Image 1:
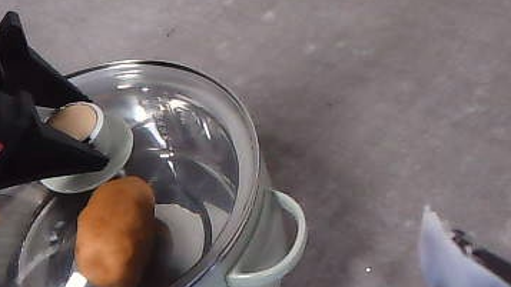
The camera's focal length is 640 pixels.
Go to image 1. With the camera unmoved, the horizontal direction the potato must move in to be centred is right.
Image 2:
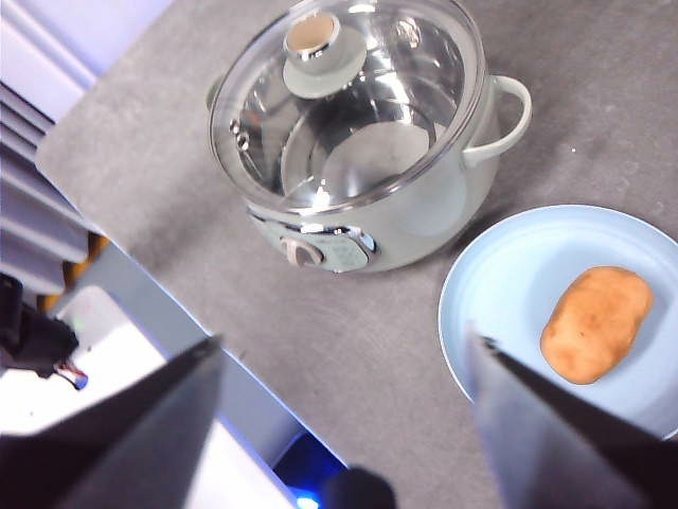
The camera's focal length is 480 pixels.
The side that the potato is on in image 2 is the right.
